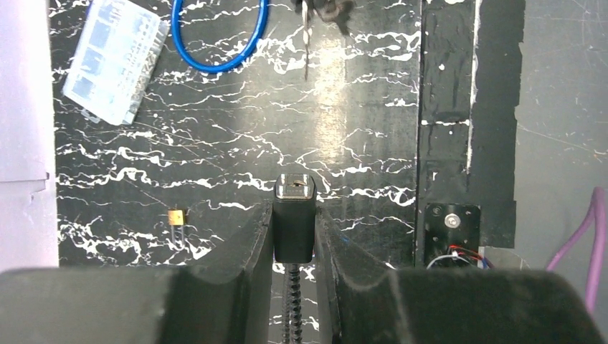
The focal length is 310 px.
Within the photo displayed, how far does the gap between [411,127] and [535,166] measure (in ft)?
0.53

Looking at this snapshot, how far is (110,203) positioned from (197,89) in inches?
11.41

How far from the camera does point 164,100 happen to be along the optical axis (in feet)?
1.81

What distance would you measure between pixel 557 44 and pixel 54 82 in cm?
85.6

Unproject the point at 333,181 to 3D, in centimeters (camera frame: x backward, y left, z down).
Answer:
(-47.3, -5.3, 1.0)

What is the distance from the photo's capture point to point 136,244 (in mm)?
587

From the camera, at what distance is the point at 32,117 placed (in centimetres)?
61.6

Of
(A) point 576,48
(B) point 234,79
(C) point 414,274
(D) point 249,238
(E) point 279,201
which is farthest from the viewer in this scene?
(B) point 234,79

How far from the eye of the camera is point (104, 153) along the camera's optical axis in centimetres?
59.6

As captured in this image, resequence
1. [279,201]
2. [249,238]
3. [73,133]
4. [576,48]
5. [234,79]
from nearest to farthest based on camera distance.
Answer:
[249,238], [279,201], [576,48], [234,79], [73,133]

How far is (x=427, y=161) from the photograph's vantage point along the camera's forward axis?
1.432 feet

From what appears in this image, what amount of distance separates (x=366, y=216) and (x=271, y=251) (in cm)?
35.3

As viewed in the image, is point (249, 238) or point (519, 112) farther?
point (519, 112)

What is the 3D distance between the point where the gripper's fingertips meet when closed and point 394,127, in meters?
0.34

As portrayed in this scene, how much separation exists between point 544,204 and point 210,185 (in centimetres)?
49.0

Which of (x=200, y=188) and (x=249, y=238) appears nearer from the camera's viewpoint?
(x=249, y=238)

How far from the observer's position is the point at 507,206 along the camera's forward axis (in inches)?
16.06

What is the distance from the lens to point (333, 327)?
7.5 centimetres

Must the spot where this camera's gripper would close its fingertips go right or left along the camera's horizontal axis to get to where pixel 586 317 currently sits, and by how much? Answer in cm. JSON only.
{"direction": "right", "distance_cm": 3.1}

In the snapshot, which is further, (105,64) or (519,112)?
(105,64)

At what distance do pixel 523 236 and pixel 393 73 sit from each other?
28.0 cm

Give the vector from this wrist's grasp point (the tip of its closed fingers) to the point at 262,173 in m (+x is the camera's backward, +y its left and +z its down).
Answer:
(-0.356, 0.057, -0.021)

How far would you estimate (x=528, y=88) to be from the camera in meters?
0.39

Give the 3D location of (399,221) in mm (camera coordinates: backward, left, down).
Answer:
(-449, -146, 67)

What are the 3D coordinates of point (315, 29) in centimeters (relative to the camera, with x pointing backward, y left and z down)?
(-46.7, -2.5, -22.1)

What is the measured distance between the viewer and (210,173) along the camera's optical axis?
0.53 metres

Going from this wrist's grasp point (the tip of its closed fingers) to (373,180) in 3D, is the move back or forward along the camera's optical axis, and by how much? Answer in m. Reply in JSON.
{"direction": "forward", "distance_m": 0.306}
